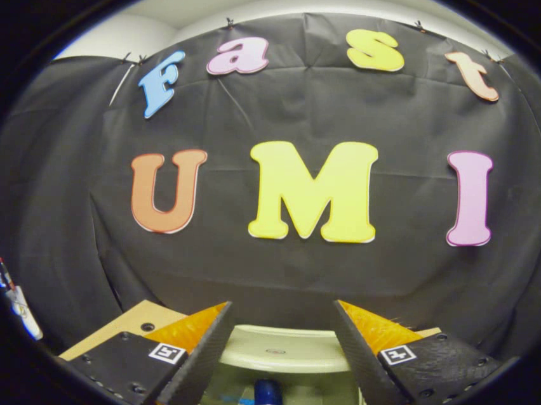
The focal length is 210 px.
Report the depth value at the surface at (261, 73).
20.8 in.
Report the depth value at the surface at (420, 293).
16.5 in.
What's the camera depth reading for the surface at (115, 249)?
25.8 in.
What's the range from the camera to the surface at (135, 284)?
26.3 in.
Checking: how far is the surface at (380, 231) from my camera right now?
18.3 in.
